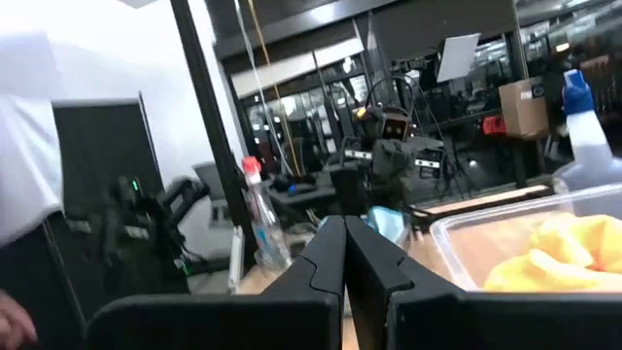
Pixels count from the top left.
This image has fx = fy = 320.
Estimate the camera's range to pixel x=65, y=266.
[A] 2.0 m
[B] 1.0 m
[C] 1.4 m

A

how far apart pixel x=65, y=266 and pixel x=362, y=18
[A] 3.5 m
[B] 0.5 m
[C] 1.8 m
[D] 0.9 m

A

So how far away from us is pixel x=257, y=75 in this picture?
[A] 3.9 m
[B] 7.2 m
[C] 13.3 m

A

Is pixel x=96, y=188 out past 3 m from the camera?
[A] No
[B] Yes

A

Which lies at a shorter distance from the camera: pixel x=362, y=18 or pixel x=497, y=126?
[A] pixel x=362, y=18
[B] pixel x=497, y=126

B

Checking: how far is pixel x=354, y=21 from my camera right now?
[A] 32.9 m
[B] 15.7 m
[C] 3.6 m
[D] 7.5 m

C

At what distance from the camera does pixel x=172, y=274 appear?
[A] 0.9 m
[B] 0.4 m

A

